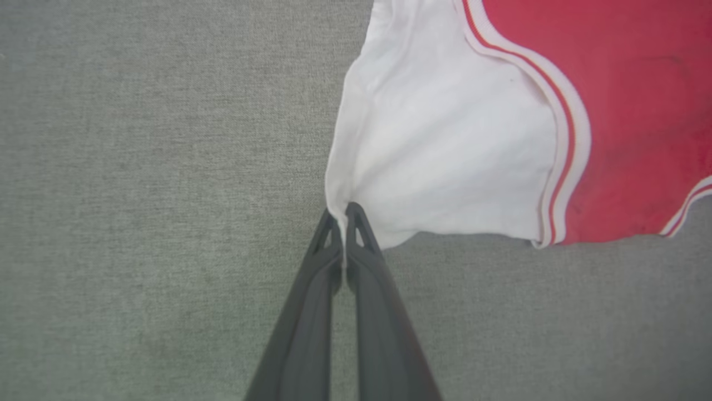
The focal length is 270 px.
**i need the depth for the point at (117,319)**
Roughly 0.122 metres.

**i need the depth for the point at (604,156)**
Roughly 0.146 metres.

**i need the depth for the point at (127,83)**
Roughly 0.139 metres.

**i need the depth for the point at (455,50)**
Roughly 0.152 metres.

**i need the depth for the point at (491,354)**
Roughly 0.136 metres.

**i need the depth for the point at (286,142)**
Roughly 0.139 metres.

